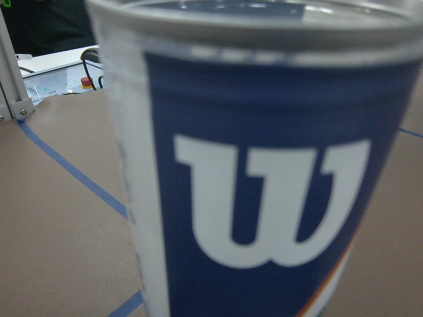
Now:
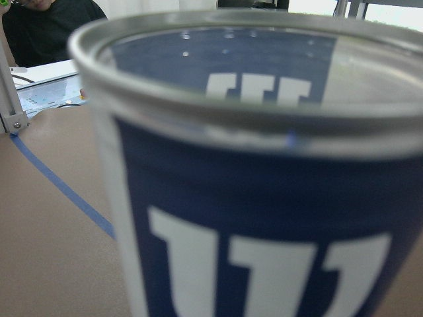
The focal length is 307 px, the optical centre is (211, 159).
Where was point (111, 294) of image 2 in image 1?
[124, 267]
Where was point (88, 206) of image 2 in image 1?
[98, 187]
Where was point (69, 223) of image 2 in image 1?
[80, 203]
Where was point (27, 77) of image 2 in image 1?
[27, 67]
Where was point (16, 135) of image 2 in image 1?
[23, 121]
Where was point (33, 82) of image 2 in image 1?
[33, 72]
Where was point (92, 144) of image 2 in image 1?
[98, 129]
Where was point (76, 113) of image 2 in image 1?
[80, 100]
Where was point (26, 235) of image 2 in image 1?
[39, 214]
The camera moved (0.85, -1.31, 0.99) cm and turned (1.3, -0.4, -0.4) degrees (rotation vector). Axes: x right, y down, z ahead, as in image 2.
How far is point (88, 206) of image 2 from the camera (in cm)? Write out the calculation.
Match in image 1: (98, 187)
Lens distortion: small
With the camera's turn undone = (98, 187) rotated by (-1.3, 0.4, 0.4) degrees = (100, 193)
Shift in y = 193 − 206 = -13 px
Pixels from centre = 193 − 159 = 34 px
Depth = (focal length × move down − pixels from centre × move ahead) ÷ shift = (307 × (-1.31) − 34 × 0.99) ÷ (-13) = (-402.17 − 33.66) ÷ (-13) = -435.83 ÷ (-13) = 33.5 cm
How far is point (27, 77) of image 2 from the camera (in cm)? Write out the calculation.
Match in image 1: (27, 67)
Lens distortion: small
With the camera's turn undone = (27, 67) rotated by (-1.3, 0.4, 0.4) degrees = (32, 74)
Shift in x = 32 − 27 = 5 px, too small to triangulate
Depth ≈ 94.6 cm
